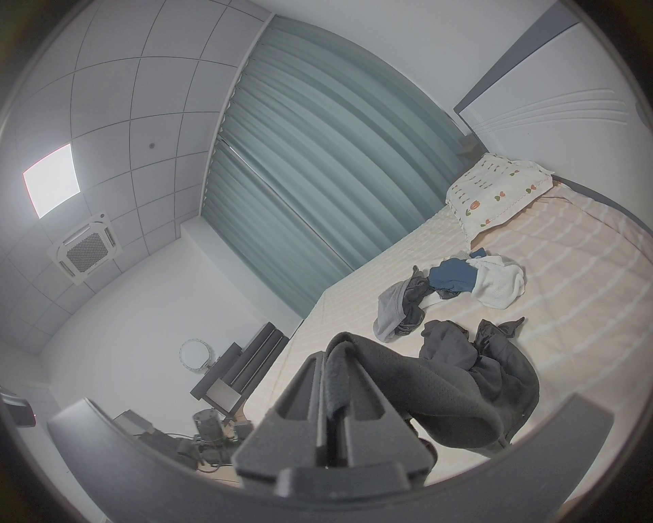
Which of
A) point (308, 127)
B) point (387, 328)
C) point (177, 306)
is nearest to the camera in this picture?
point (387, 328)

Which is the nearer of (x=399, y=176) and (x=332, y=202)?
(x=399, y=176)

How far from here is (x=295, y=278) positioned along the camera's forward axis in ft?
8.664

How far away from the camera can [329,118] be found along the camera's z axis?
1.307 metres

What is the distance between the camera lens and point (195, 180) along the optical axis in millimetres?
2195

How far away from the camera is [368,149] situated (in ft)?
4.381

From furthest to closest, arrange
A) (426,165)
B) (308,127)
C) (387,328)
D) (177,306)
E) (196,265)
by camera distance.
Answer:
(196,265)
(177,306)
(308,127)
(426,165)
(387,328)

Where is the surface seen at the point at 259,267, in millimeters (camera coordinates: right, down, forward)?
(-1144, 102, 2929)

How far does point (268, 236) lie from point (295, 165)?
1.095 m

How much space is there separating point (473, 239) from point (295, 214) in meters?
1.802

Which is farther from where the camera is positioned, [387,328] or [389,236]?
[389,236]

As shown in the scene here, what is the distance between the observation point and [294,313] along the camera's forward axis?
10.573 feet

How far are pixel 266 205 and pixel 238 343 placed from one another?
7.477ft

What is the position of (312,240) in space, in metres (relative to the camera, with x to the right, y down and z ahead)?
(-0.159, -0.258, 2.115)

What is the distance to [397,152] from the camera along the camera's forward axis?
1.260 metres

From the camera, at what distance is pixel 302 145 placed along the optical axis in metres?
1.538

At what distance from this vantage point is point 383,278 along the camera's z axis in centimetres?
105.9

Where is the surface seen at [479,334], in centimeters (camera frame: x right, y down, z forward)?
(36.5, 17.1, 31.6)

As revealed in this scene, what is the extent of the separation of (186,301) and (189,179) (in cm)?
196.4

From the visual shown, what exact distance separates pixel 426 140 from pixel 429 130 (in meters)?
0.083

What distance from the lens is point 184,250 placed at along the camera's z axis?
2.770 meters

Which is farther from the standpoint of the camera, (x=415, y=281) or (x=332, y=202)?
(x=332, y=202)

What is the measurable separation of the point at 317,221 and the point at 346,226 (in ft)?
1.105
